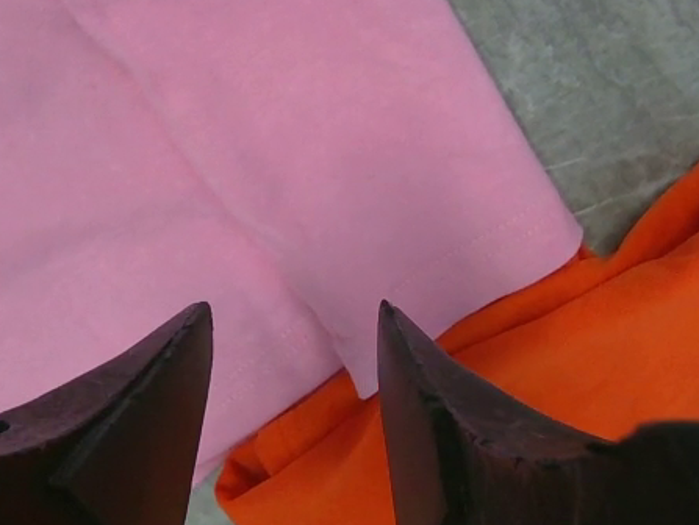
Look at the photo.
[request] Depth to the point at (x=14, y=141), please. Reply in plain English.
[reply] Looks like 173 mm.
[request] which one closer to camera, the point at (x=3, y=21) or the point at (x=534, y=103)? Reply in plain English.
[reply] Closer: the point at (x=3, y=21)
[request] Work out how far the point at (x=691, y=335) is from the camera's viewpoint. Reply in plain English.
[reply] 194 mm or so.
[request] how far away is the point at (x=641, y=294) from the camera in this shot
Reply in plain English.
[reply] Maybe 187 mm.
